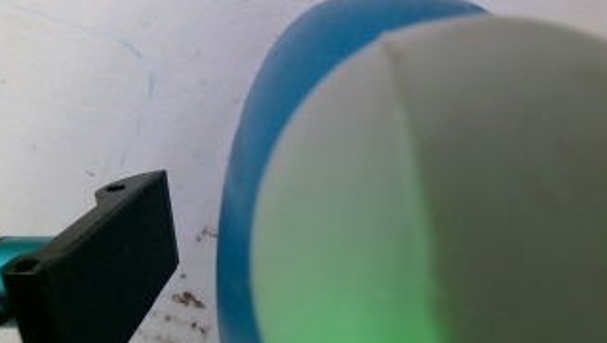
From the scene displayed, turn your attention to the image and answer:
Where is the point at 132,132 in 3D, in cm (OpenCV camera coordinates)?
(-9.1, -2.1, 22.5)

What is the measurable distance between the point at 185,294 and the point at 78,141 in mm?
100

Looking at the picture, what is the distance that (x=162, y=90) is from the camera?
230 mm

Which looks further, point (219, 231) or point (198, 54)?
point (198, 54)

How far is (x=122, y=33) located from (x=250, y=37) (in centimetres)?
7.2

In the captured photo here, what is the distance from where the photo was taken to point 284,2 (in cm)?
23.9

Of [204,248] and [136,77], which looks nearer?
[204,248]

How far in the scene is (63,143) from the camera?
22.6 centimetres

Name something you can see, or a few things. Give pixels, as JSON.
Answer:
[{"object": "cap", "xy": [518, 229]}]

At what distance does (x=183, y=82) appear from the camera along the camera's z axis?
0.756 feet

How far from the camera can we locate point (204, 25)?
0.781 ft

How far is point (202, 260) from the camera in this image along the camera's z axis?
0.682 feet

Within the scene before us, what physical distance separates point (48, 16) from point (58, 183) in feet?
0.324

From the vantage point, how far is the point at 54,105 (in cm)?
23.1

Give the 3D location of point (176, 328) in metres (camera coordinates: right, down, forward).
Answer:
(-0.061, 0.076, 0.201)

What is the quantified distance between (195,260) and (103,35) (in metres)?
0.138

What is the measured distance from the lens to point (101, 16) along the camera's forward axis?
0.796 ft
